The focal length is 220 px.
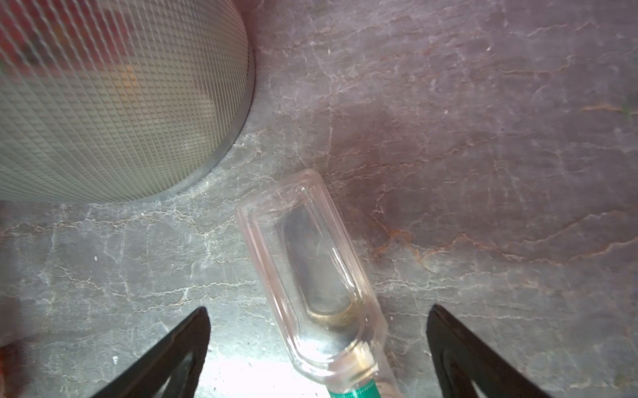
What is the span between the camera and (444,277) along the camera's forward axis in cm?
16.6

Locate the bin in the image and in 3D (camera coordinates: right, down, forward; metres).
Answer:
(103, 103), at (-0.094, -0.038, 0.100)

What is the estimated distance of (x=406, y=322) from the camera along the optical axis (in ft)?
0.541

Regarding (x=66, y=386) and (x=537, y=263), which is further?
(x=66, y=386)

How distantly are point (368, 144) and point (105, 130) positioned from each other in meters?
0.165

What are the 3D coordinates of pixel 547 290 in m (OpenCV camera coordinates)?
(0.165, 0.065, 0.159)

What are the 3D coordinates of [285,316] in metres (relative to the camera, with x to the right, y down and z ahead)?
(-0.023, 0.090, 0.174)

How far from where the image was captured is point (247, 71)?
0.184 meters

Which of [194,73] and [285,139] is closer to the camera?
[194,73]

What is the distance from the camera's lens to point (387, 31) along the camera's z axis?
196 mm

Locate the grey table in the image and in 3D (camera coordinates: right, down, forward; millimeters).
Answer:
(483, 138), at (133, -41, 176)

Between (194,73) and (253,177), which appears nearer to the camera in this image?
(194,73)

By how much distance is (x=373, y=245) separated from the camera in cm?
17.4

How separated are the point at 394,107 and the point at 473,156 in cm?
7.1

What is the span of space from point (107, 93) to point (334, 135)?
0.140m

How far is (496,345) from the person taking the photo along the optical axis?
6.19 inches

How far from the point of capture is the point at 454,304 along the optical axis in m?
0.163

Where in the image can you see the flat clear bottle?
[311, 269]

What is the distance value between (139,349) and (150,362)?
6.47 inches

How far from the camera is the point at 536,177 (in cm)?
16.9
